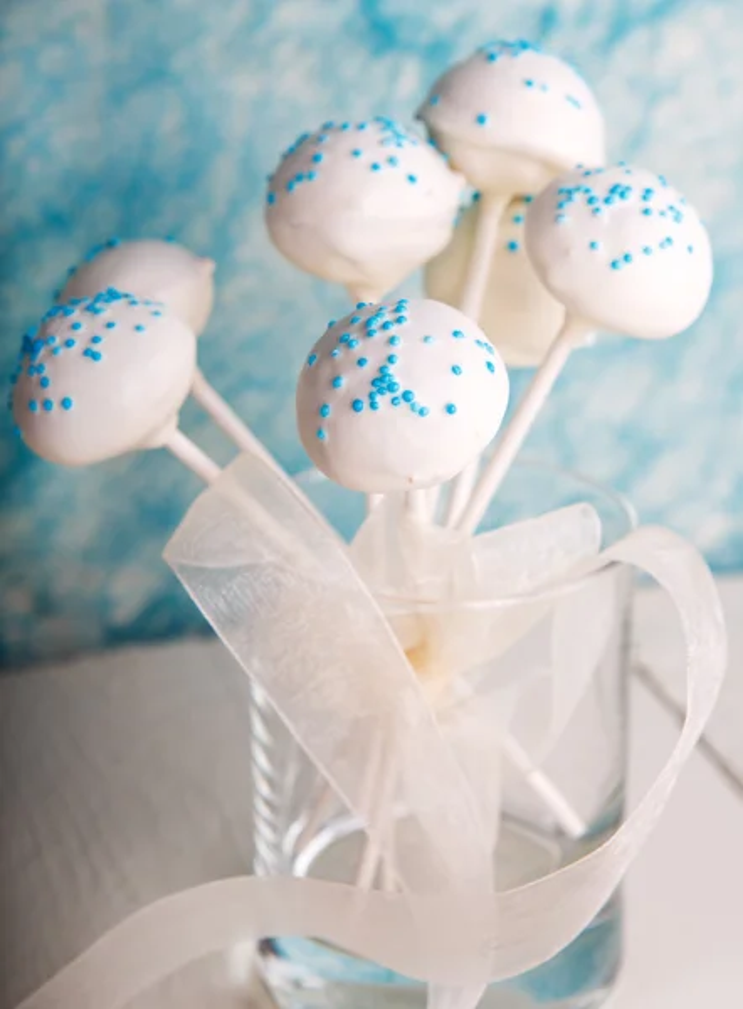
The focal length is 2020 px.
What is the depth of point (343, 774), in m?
0.399
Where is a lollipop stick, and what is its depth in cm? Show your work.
Position in the image: (473, 311)
Edge pixels: (453, 523), (490, 197)
Apparent size = √((490 - 453)² + (523 - 197)²) = 328 px
Real size ≈ 7.0 cm
Depth = focal length × real size / apparent size = 2020 × 7.0 / 328 = 43.1 cm
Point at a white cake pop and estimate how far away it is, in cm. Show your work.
Position in the image: (605, 281)
Edge pixels: (464, 527), (663, 177)
Apparent size = √((663 - 464)² + (527 - 177)²) = 403 px
Real size ≈ 7.9 cm
Depth = focal length × real size / apparent size = 2020 × 7.9 / 403 = 39.6 cm
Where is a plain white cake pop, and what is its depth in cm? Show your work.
Position in the image: (400, 396)
Edge pixels: (301, 438), (498, 355)
Apparent size = √((498 - 301)² + (438 - 355)²) = 214 px
Real size ≈ 3.8 cm
Depth = focal length × real size / apparent size = 2020 × 3.8 / 214 = 35.9 cm
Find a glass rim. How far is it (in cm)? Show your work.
Position in the image: (511, 599)
Edge pixels: (374, 592), (636, 522)
Apparent size = √((636 - 374)² + (592 - 522)²) = 271 px
Real size ≈ 5.5 cm
Depth = focal length × real size / apparent size = 2020 × 5.5 / 271 = 41.0 cm
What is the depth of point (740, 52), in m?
0.558
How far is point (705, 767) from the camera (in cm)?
51.9
